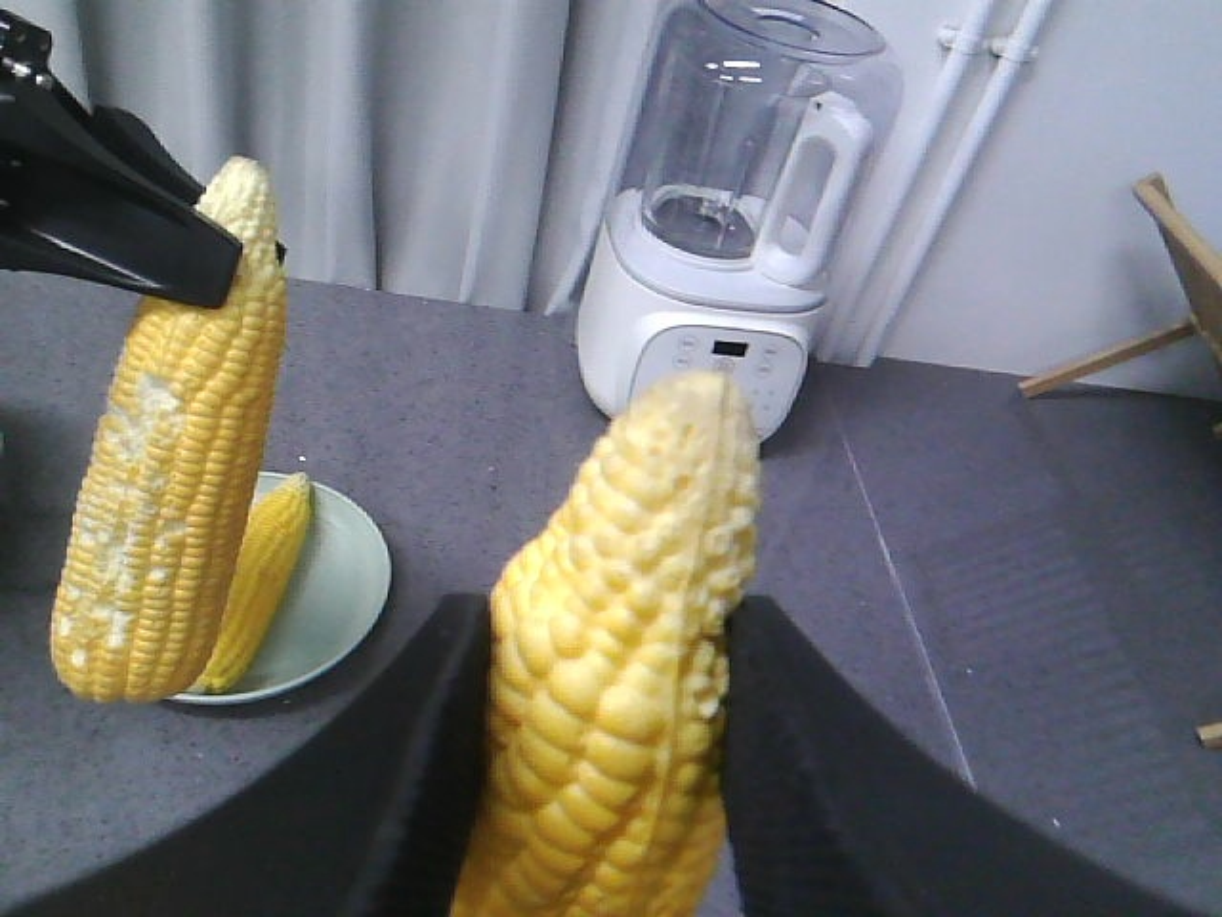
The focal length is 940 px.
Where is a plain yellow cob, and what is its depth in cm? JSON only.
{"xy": [600, 820], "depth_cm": 9.5}
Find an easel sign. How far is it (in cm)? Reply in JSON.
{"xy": [1198, 262], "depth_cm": 80.4}
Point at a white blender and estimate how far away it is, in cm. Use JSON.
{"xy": [770, 100], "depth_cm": 71.7}
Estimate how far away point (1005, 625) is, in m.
0.767
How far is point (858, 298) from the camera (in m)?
0.980
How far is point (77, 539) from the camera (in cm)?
29.8
